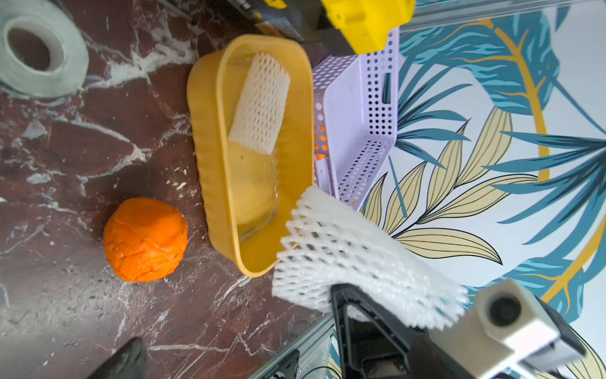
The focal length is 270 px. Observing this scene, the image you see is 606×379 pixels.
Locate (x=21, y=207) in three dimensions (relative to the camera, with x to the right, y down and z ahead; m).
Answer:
(-0.199, 0.012, 0.168)

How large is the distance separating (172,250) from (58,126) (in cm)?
12.0

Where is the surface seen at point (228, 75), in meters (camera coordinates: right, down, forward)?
(-0.089, -0.125, 0.308)

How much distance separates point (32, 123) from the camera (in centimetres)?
16.7

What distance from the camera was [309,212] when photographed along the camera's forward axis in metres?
0.173

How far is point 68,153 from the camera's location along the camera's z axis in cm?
18.7

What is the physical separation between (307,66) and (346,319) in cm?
26.9

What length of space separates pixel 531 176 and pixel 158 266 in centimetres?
68.6

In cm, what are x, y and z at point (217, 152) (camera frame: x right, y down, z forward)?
(-8.3, -3.3, 24.8)

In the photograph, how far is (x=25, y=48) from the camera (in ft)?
0.521

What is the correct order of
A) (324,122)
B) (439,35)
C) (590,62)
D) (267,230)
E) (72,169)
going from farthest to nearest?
(439,35)
(590,62)
(267,230)
(324,122)
(72,169)

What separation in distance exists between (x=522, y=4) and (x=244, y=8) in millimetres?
616

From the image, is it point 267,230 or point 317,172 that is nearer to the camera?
point 267,230

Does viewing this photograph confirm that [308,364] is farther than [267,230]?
Yes

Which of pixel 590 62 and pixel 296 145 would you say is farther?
pixel 590 62

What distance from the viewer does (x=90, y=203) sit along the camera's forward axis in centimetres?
20.5

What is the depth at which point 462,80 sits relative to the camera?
644 mm

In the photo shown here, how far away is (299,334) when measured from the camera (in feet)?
1.953

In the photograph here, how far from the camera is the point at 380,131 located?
2.296 feet

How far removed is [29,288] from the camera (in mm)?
177

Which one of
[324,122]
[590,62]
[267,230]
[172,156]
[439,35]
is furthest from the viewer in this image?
[439,35]

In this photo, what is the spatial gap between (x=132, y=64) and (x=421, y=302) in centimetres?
28.2

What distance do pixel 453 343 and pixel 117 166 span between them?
0.966 ft
